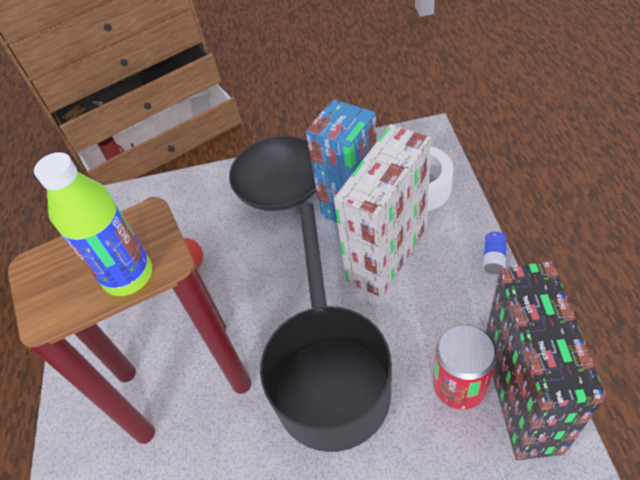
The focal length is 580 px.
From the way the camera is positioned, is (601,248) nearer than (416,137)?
No

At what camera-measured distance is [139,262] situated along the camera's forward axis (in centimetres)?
58.0

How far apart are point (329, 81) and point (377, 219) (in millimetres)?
1909

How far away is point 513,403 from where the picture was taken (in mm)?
706

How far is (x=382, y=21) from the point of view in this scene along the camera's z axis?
275.7 centimetres

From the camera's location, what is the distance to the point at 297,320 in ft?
2.62

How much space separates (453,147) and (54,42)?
155.5 centimetres

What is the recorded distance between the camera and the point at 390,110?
2375mm

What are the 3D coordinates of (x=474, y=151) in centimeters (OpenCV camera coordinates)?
(58.2, -33.3, 218.4)

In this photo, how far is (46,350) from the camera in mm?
577

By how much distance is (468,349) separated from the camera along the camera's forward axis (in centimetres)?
71.4

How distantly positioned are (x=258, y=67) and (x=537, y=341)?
2.28 metres

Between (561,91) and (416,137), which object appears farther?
(561,91)

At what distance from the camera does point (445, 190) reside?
97.2 centimetres

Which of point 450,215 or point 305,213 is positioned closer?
point 305,213

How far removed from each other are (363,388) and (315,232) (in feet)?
0.76

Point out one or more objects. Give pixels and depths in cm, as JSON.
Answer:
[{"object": "bowl", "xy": [274, 173], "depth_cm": 108.3}]

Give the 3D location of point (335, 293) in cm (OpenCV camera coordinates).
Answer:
(2.4, 8.4, 91.5)
